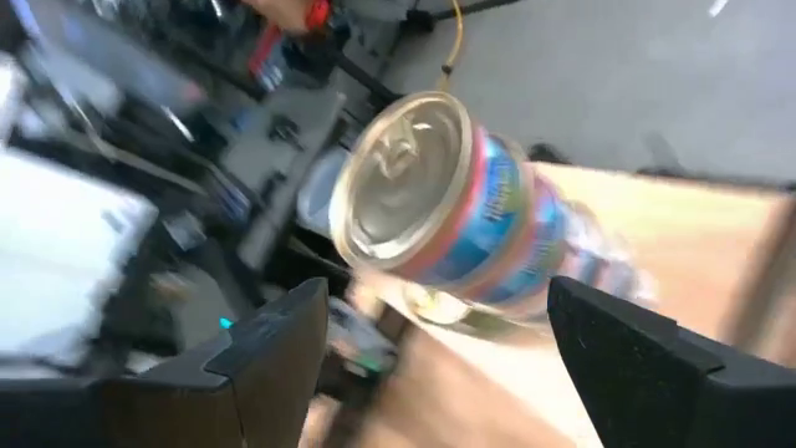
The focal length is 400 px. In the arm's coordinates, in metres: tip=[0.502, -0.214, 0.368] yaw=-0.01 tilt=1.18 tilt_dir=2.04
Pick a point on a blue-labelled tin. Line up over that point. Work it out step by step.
Blue-labelled tin: at (495, 210)
Where the gripper would land: (710, 403)
Offset right in the picture ≈ -0.011 m
Offset up in the picture ≈ 0.057 m
Picture right, in the arm's axes = (cos(yaw), sin(yaw)) = (cos(-0.01), sin(-0.01)) = (1.000, -0.010)
Picture up, in the arm's axes = (-sin(yaw), cos(yaw)) = (0.010, 1.000)
Move = offset right × picture right + offset up × picture up = -0.011 × (1.000, -0.010) + 0.057 × (0.010, 1.000) = (-0.010, 0.057) m
Target = tip + move = (0.502, -0.214) + (-0.010, 0.057) = (0.492, -0.157) m
Length of the move = √((-0.010)² + 0.057²) = 0.058 m
Lined up to begin with (within 0.02 m)? 0.058 ≥ 0.02, so no
